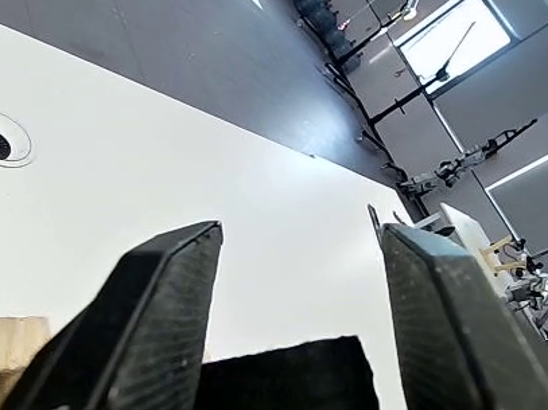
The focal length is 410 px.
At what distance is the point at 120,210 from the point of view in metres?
0.411

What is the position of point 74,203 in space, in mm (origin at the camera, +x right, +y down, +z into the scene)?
(-173, -1, 375)

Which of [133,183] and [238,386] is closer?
[238,386]

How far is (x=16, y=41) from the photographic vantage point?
417 mm

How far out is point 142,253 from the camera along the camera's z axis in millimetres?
75

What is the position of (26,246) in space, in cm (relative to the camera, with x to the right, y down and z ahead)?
(-18.3, 3.1, 32.1)

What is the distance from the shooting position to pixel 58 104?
16.48 inches

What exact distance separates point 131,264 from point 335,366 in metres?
0.050

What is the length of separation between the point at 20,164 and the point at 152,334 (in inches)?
13.63

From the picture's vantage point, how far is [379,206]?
122.6cm

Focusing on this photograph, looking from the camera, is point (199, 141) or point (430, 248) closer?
point (430, 248)

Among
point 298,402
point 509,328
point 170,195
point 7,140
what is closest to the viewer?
point 509,328

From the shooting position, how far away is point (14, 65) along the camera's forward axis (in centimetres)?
40.1

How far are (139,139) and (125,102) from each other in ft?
0.164

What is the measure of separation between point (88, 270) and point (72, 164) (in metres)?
0.106

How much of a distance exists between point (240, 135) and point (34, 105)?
0.346 meters

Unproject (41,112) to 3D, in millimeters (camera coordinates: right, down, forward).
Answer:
(-211, -84, 397)

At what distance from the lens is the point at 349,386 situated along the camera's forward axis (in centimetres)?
8.8

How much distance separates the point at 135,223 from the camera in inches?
16.41

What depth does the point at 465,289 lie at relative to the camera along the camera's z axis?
62mm

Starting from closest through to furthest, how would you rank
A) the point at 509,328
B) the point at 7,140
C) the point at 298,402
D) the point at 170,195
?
the point at 509,328
the point at 298,402
the point at 7,140
the point at 170,195

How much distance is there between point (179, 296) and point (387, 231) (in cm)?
4.5
